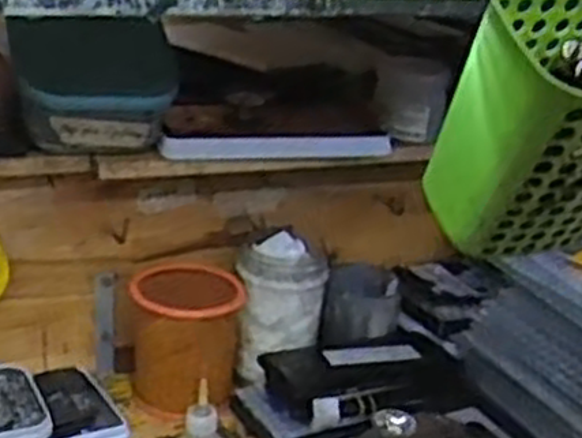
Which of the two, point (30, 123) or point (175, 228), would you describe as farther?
point (175, 228)

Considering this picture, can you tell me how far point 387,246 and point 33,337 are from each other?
1.079ft

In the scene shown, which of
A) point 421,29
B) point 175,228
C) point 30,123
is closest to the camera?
point 30,123

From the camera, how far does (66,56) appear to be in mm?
720

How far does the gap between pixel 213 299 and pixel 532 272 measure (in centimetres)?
25.1

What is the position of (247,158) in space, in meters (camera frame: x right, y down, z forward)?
(-0.033, -0.044, 0.767)

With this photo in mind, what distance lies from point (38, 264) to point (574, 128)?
481mm

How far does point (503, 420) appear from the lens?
813mm

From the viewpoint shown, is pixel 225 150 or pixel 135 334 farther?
pixel 135 334

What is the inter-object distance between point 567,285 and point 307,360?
0.215 m

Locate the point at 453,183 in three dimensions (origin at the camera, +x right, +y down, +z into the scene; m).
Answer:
(0.079, -0.017, 0.500)

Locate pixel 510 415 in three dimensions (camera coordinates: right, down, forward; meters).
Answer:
(0.176, 0.157, 0.806)

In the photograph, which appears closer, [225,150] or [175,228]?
[225,150]

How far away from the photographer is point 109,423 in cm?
77.7

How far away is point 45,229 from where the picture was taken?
30.95 inches

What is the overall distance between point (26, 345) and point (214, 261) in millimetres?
168

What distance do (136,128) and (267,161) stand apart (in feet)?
0.351

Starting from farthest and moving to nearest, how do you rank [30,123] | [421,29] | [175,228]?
[421,29]
[175,228]
[30,123]

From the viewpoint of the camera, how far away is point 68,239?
798 millimetres

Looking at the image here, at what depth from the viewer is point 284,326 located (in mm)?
834

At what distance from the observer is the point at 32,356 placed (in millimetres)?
818

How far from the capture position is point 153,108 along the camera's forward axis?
2.331ft

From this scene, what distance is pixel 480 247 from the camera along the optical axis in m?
0.501
